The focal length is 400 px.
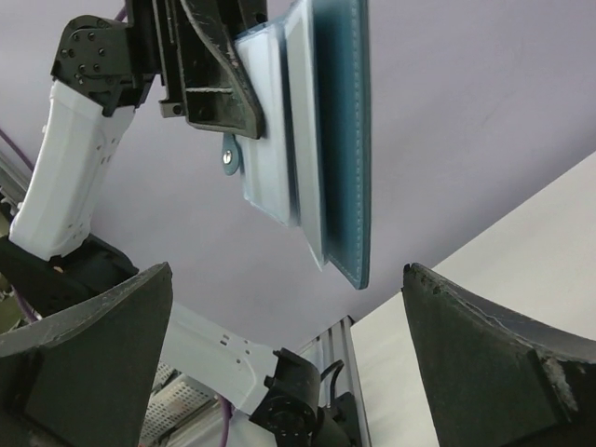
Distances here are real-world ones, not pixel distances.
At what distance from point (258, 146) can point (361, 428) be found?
0.426m

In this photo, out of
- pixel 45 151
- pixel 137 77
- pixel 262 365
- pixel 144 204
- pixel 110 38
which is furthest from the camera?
pixel 144 204

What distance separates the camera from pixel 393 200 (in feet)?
2.361

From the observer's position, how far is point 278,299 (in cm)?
78.4

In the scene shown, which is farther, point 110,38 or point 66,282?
point 66,282

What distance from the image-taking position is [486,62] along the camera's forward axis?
651 mm

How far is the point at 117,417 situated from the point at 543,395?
0.095 metres

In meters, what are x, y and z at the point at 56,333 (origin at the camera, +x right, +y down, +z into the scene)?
(-0.050, 0.023, 0.082)

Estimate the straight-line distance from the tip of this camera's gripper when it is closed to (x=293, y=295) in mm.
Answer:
643

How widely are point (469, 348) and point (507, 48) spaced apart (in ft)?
2.278

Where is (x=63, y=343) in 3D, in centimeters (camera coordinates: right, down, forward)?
(-4.6, 2.3, 7.7)

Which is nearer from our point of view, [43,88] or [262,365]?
[262,365]

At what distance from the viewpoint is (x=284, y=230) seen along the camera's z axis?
2.439ft

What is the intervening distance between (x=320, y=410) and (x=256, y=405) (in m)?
0.085

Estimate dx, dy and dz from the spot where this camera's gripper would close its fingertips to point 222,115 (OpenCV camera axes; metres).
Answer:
(-0.042, -0.084, 0.098)

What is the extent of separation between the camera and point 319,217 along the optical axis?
166 millimetres

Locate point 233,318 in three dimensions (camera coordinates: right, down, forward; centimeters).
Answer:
(-12.9, 18.9, 80.0)

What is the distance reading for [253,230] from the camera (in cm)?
74.5

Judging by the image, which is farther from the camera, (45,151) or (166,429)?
(166,429)

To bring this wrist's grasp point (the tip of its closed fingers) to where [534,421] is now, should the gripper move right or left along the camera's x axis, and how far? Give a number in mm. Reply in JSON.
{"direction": "right", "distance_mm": 45}

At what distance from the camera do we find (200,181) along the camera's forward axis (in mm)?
722

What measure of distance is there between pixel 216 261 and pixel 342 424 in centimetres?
37.2

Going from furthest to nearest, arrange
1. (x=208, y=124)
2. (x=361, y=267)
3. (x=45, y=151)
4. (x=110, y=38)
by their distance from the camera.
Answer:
(x=45, y=151) > (x=110, y=38) > (x=208, y=124) > (x=361, y=267)

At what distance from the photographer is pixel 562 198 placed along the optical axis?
0.603 meters

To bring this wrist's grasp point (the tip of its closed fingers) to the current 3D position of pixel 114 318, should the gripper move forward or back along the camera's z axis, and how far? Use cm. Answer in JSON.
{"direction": "back", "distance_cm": 5.2}

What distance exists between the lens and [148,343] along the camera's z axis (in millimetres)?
122

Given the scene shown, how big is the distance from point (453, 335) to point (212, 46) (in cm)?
19.5
